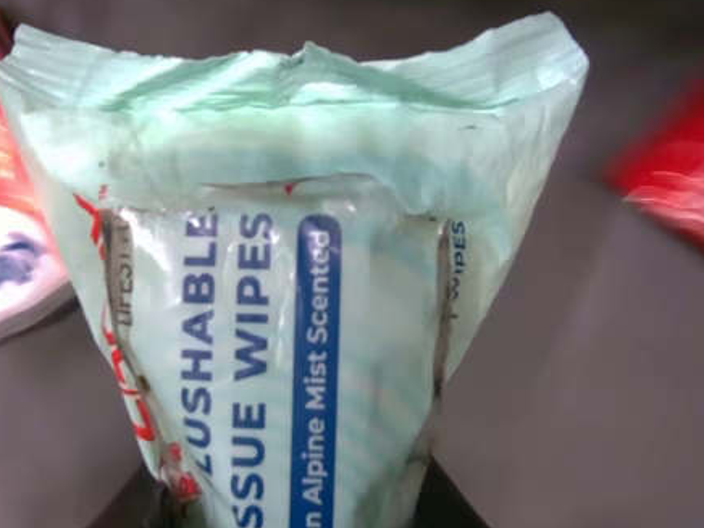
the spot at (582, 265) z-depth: 12.4 centimeters
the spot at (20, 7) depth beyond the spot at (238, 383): 5.0 centimeters
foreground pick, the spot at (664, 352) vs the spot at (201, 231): the spot at (201, 231)
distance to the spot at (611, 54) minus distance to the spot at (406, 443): 4.5 centimeters
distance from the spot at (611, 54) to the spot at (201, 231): 9.8 centimeters
